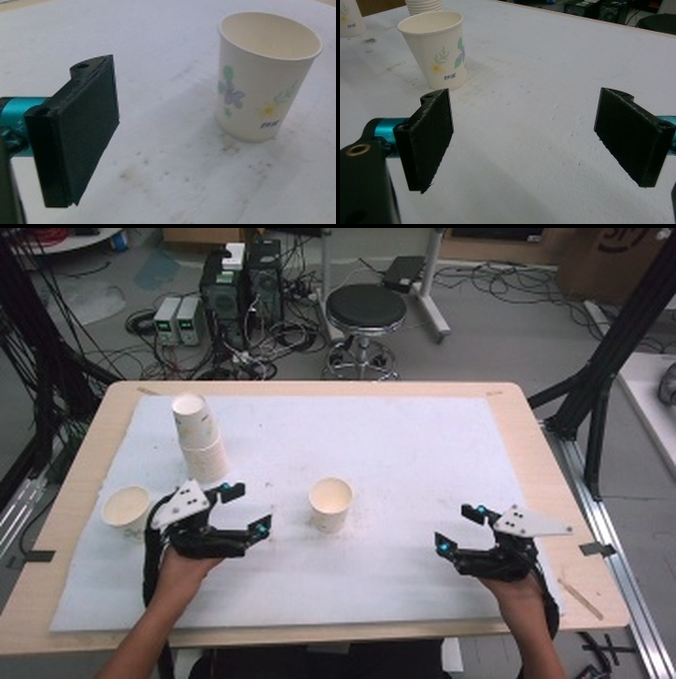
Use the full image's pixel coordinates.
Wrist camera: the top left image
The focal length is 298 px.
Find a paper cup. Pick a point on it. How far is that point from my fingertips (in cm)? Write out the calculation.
Where the fingertips would meet: at (227, 88), depth ≈ 11.4 cm
Paper cup: at (268, 75), depth ≈ 18.7 cm
Forward = object depth - fingertip depth = 18.7 - 11.4 = 7.3 cm
Right of the fingertips ≈ 3.2 cm
Down from the fingertips ≈ -0.3 cm
Total distance = √(forward² + right² + down²) = √(7.3² + 3.2² + (-0.3)²) = 8.0 cm
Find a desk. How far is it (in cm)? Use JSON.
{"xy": [152, 29], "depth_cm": 36.8}
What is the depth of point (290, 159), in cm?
21.7
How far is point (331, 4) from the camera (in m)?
0.54
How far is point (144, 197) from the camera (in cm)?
17.9
